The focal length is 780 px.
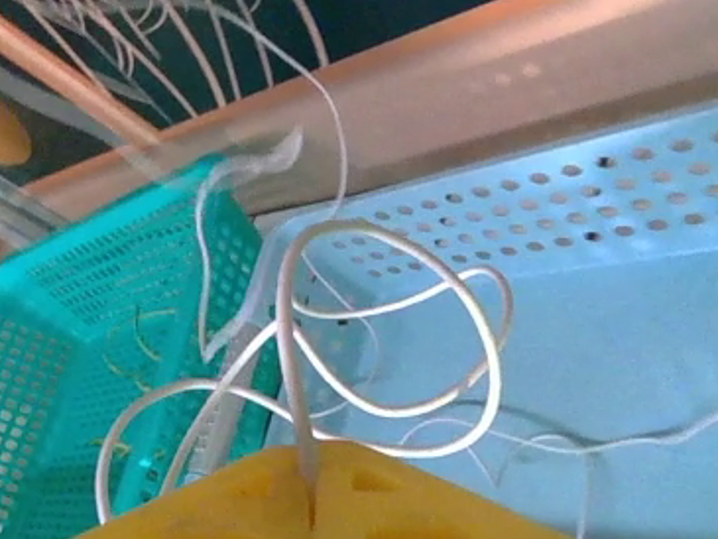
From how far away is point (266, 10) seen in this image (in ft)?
1.299

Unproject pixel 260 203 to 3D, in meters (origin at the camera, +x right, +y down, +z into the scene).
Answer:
(-0.078, -0.052, 0.608)

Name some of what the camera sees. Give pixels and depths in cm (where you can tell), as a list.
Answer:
- cables (299,392)
- teal basket (36,392): 67.2 cm
- light blue basket (687,311): 33.9 cm

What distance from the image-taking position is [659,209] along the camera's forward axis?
334 mm

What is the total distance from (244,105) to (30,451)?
37.7cm

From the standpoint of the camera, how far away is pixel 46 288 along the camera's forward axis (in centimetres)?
67.2

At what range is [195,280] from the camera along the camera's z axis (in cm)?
42.7

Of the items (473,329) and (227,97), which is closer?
(473,329)

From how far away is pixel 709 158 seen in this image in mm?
299

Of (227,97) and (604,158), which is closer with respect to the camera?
(604,158)

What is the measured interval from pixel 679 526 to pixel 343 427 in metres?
0.185

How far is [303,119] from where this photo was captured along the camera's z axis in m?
0.480

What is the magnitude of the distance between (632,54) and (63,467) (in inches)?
20.59

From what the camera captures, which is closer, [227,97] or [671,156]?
[671,156]

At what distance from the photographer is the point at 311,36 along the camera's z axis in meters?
0.405

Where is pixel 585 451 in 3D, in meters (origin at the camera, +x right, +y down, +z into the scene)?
(0.093, 0.075, 0.338)

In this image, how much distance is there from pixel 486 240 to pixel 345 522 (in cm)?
32.5

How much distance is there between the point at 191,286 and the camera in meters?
0.424
